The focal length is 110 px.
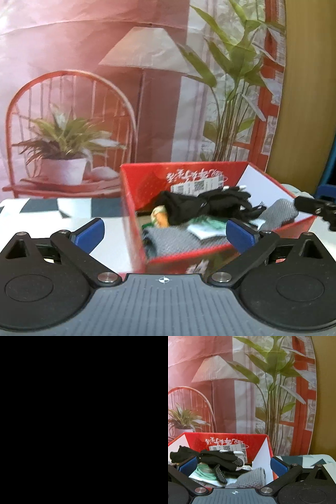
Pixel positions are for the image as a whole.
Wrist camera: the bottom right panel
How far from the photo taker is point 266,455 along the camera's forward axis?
10.77 inches

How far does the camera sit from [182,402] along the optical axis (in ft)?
1.729

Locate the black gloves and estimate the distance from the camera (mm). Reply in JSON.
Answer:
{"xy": [215, 458], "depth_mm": 246}

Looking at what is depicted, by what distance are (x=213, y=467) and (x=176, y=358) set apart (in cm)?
61.1

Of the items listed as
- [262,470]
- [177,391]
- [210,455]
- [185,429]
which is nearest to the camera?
[262,470]

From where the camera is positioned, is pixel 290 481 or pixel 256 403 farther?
pixel 256 403

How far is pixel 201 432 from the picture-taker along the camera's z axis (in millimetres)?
569

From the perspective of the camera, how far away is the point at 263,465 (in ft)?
0.852

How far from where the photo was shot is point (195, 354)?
17.80 inches

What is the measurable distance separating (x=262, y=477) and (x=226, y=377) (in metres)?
0.443

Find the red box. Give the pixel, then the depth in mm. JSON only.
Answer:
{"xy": [224, 439], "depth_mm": 357}

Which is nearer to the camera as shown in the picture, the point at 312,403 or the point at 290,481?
the point at 290,481

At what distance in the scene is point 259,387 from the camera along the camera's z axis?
1.592ft

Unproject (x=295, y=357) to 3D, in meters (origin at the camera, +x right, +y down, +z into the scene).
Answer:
(0.206, -0.284, 0.427)

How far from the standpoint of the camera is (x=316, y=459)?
16.44 inches

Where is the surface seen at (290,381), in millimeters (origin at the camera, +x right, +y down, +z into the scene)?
(176, -172, 462)

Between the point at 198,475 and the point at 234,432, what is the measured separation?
352 millimetres

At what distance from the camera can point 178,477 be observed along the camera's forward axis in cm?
5.6

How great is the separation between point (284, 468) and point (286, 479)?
0.105ft
